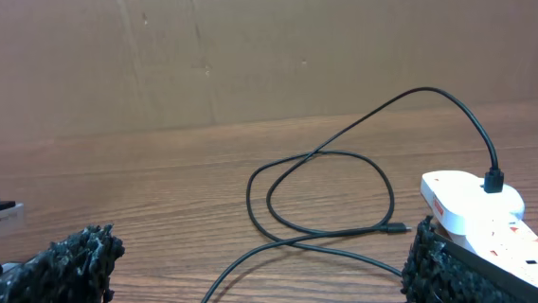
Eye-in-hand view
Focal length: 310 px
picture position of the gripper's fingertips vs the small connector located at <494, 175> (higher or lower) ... lower
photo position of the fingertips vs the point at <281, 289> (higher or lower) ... higher
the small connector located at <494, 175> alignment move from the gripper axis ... 8.1 inches right, 3.1 inches down
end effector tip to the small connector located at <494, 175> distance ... 10.8 inches
